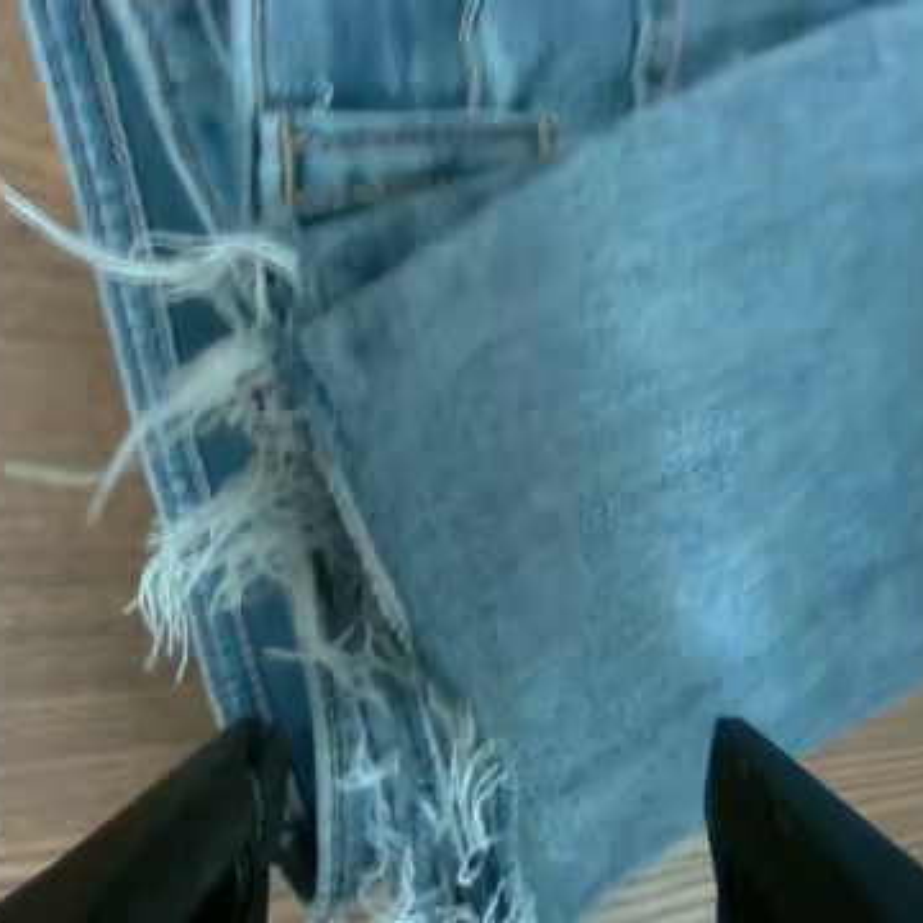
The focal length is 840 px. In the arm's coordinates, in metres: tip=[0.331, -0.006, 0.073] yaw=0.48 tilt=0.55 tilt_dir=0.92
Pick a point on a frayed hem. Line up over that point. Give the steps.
Frayed hem: pixel (280, 552)
Where the gripper would land: (318, 572)
Offset right in the image ≈ -0.007 m
Offset up in the image ≈ 0.005 m
Image right, in the arm's axes = (cos(yaw), sin(yaw)) = (cos(0.48), sin(0.48)) = (0.887, 0.462)
Image up, in the arm's axes = (-sin(yaw), cos(yaw)) = (-0.462, 0.887)
Move = offset right · image right + offset up · image up = -0.007 · (0.887, 0.462) + 0.005 · (-0.462, 0.887) = (-0.009, 0.001) m
Goal = tip + move = (0.331, -0.006) + (-0.009, 0.001) = (0.322, -0.005) m
Length of the move = √((-0.009)² + 0.001²) = 0.009 m
Lined up to begin with (within 0.02 m)? 0.009 < 0.02, so yes
